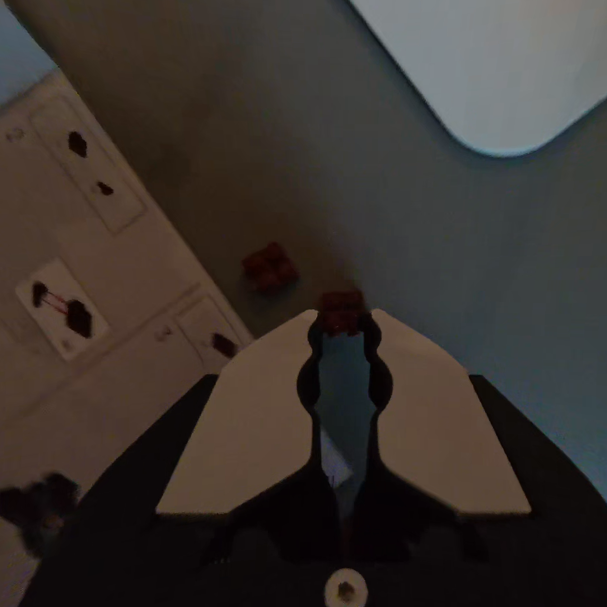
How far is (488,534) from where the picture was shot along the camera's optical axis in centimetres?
5.3

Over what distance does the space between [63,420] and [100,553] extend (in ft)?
0.386

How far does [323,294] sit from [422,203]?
2.13 inches

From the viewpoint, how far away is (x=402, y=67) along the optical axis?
0.488 ft

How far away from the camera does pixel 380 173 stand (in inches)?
5.87

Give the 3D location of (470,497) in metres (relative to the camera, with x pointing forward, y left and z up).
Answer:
(0.059, -0.030, -0.035)

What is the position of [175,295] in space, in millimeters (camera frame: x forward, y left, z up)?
(155, 49, 2)

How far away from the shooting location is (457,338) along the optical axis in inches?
5.51

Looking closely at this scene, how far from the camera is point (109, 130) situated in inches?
6.44

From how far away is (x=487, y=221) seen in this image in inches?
5.60

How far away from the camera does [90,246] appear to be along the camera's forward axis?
16.1 centimetres

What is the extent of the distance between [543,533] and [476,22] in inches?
6.92

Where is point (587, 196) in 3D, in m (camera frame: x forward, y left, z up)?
(0.138, -0.115, 0.043)

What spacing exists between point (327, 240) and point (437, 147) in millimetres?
57

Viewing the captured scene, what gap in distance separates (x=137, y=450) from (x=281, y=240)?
97 mm

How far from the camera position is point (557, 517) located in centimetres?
5.4

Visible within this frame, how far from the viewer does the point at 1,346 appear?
162 millimetres
